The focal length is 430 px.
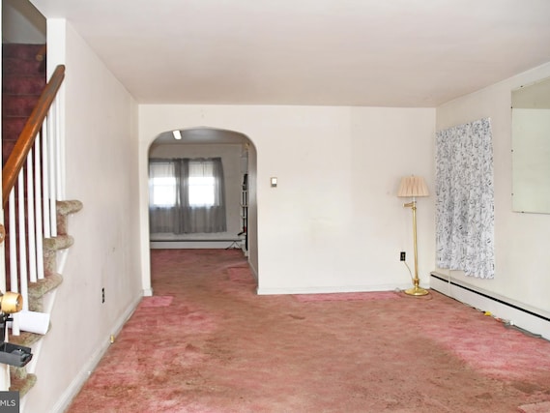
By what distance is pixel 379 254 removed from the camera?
18.2 feet

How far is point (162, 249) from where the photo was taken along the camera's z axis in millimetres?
9940

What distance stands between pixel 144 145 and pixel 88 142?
2173 millimetres

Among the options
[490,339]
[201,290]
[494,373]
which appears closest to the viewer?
[494,373]

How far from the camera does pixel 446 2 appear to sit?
2433 millimetres

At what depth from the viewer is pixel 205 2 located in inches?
93.2

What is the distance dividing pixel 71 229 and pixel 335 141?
3607mm

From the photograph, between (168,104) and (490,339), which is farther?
(168,104)

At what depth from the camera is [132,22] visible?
263cm

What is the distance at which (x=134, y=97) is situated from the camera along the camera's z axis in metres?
4.71

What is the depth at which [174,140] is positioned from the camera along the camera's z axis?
8970mm

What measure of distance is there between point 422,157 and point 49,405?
4.87m

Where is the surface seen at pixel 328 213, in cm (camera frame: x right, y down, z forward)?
(67, 9, 545)

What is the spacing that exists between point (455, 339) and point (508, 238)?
1.20 metres

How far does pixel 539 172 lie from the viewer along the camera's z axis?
12.4ft

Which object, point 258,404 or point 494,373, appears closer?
point 258,404

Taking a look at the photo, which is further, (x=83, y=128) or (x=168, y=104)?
(x=168, y=104)

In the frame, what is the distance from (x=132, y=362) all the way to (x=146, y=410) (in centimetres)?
78

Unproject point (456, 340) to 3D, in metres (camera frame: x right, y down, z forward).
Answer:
(1.53, 1.13, 3.67)

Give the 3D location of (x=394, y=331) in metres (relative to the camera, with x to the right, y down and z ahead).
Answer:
(1.09, 1.13, 3.94)

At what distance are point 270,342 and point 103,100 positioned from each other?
96.1 inches

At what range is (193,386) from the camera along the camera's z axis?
2766 mm

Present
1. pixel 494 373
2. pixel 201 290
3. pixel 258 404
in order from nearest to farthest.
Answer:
1. pixel 258 404
2. pixel 494 373
3. pixel 201 290
